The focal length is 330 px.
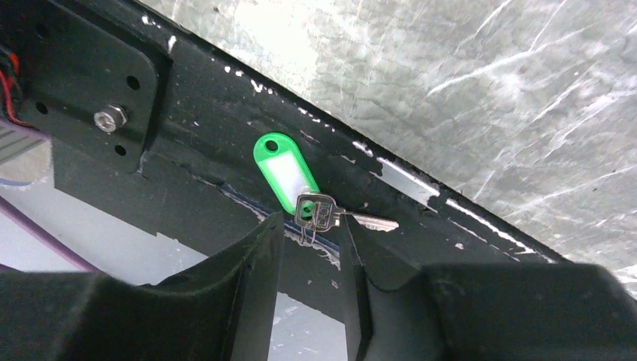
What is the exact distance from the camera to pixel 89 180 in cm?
18.5

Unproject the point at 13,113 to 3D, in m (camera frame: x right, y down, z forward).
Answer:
(-0.151, -0.032, 0.157)

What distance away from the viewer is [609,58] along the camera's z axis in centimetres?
11.2

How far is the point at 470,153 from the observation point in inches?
5.55

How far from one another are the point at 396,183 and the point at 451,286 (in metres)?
0.125

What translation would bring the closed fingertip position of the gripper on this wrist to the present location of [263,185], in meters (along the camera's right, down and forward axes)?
(-0.026, -0.015, 0.018)

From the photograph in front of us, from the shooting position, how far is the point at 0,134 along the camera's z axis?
170mm

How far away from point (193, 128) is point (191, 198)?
42 mm

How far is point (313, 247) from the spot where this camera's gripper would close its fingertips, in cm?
3.8

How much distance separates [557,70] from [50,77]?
0.210 m

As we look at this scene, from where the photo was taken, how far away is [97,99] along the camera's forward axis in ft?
0.485

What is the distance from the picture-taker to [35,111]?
6.17 inches

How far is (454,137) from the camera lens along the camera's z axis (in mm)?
139

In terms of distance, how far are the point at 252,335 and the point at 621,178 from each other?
157 millimetres

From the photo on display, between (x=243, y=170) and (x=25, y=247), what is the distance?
20.3cm

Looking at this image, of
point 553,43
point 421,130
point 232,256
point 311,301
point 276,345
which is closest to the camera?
point 232,256

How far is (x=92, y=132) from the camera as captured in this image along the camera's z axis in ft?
0.520

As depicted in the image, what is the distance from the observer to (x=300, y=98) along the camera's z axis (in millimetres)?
142

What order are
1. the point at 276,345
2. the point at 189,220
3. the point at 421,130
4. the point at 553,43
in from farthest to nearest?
the point at 276,345 > the point at 189,220 > the point at 421,130 > the point at 553,43

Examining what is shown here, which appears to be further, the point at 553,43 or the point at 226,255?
the point at 553,43

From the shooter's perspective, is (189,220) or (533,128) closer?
(533,128)

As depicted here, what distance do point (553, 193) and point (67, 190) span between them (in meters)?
0.262

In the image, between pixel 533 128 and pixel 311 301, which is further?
pixel 311 301

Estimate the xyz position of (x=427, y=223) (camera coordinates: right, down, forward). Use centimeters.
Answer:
(5.2, 2.3, 16.4)

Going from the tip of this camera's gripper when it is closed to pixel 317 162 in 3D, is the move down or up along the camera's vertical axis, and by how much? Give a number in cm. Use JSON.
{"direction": "up", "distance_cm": 2.7}

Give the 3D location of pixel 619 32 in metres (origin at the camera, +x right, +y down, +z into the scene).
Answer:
(0.099, -0.049, 0.108)

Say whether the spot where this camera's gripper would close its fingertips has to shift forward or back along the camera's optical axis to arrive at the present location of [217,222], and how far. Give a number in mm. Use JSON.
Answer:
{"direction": "forward", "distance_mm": 35}
